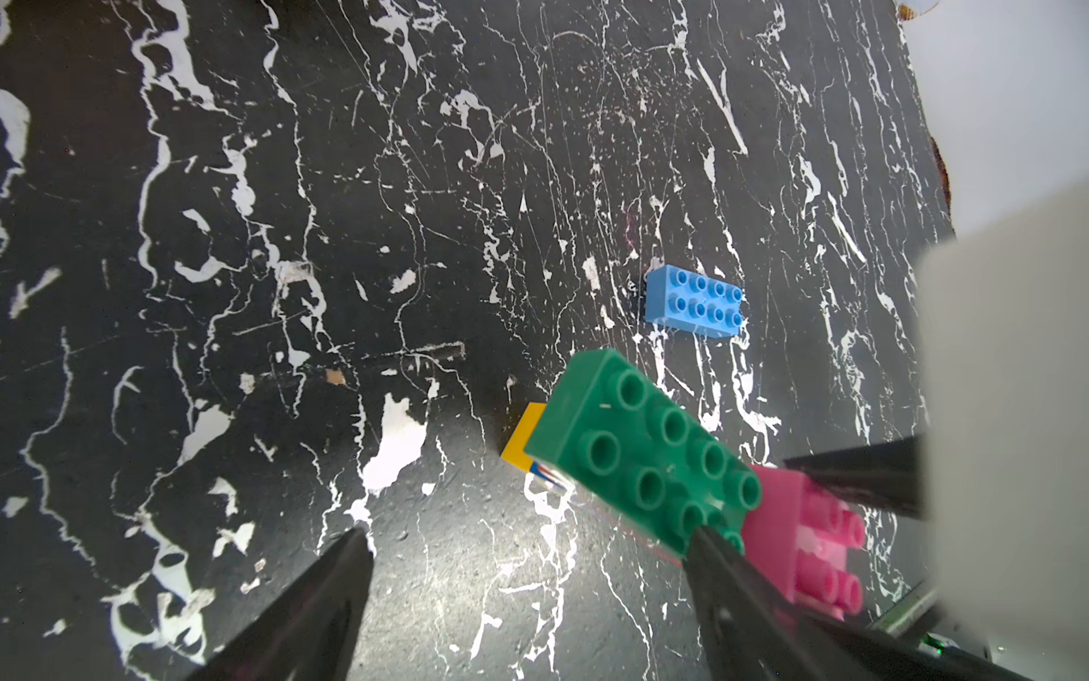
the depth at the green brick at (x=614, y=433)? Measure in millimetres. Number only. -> 93
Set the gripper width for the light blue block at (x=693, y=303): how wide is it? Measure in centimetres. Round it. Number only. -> 4
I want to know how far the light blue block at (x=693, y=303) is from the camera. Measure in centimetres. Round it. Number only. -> 24
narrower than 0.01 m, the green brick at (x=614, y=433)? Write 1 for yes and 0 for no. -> 0
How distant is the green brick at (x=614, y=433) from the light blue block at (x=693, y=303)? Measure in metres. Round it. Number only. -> 0.17
